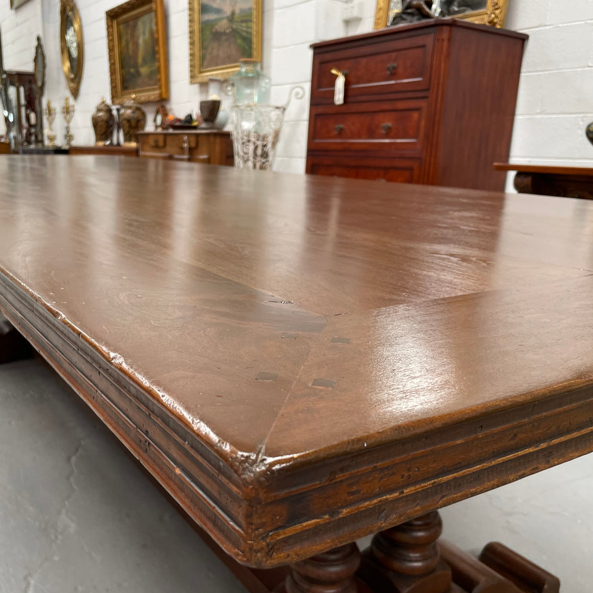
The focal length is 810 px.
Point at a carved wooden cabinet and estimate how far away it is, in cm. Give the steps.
Position in the image: (417, 104)
Edges: (311, 122), (517, 87)
Size in the image = √((517 − 311)² + (122 − 87)²) = 209 px
True size ≈ 88.6 cm
Distance from the camera = focal length × true size / size in the image = 810 × 88.6 / 209 = 343.4 cm
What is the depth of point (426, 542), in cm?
164.7
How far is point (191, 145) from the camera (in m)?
4.892
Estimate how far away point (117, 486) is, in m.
2.077
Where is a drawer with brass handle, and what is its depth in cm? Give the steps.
Position in the image: (369, 126)
Edges: (309, 131), (425, 123)
Size in the image = √((425 − 309)² + (131 − 123)²) = 116 px
True size ≈ 51.5 cm
Distance from the camera = focal length × true size / size in the image = 810 × 51.5 / 116 = 359.6 cm
